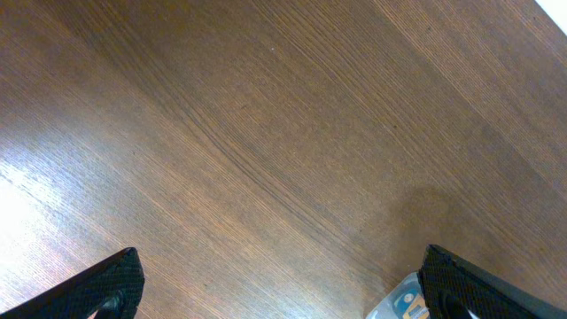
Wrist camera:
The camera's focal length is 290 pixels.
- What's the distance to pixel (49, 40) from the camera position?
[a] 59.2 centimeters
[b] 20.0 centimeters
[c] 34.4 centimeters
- [c] 34.4 centimeters
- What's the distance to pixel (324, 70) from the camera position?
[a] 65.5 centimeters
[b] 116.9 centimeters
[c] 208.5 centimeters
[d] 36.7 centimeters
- [d] 36.7 centimeters
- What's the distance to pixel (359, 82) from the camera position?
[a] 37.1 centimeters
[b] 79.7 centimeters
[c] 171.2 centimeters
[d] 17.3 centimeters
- [a] 37.1 centimeters
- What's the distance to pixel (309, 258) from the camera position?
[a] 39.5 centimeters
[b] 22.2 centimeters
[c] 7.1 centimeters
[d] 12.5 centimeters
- [a] 39.5 centimeters
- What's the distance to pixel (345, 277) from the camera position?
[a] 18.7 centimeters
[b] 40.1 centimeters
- [b] 40.1 centimeters
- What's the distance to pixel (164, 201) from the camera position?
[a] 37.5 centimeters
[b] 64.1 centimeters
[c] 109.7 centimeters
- [a] 37.5 centimeters
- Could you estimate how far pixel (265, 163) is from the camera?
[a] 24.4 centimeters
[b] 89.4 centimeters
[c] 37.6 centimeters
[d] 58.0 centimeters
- [c] 37.6 centimeters
